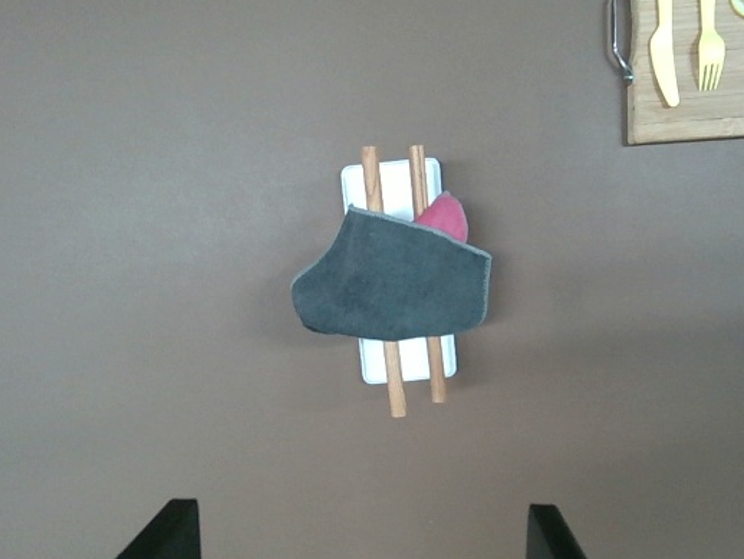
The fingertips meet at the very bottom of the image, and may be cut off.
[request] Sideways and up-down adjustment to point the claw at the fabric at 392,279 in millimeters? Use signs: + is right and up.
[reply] 4, 73
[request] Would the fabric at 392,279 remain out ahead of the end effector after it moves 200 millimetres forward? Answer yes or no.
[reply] Yes
